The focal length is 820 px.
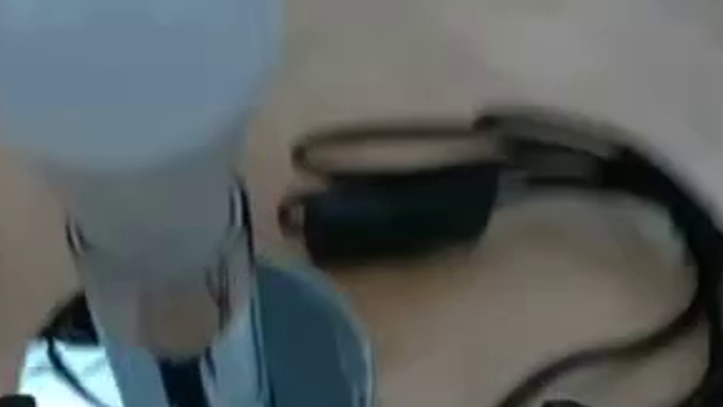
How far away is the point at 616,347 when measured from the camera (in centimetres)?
25.2

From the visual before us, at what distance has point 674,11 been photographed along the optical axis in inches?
15.24

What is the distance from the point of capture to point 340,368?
0.22 m

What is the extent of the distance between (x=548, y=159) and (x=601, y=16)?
0.10m

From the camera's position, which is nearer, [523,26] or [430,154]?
[430,154]

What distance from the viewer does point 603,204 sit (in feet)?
0.99

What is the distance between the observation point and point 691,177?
1.028 feet

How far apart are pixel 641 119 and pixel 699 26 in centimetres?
7.0

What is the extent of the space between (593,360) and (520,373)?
2.1cm

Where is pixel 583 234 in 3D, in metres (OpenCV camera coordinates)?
(0.072, 0.011, 0.290)

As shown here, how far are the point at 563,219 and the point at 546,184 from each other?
0.050 ft

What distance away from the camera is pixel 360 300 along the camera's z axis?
0.26 metres

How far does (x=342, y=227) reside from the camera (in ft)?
0.87

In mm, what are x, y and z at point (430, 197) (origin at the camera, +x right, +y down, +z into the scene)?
(21, -2, 273)

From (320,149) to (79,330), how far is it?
0.12 m

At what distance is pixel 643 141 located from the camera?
32.6 cm

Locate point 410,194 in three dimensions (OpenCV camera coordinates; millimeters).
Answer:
(14, -2, 272)

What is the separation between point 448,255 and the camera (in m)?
0.28

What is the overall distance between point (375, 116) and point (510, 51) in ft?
0.23
